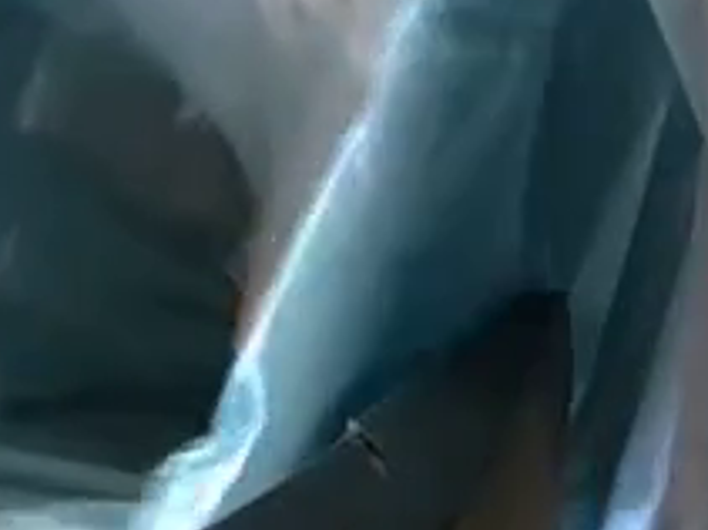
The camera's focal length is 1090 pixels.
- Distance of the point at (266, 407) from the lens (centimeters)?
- 9.8 cm.
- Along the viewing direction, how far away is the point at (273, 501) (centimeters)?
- 6.9 cm.
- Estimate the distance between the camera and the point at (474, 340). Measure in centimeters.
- 9.3 cm.
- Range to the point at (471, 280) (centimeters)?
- 10.2 cm.
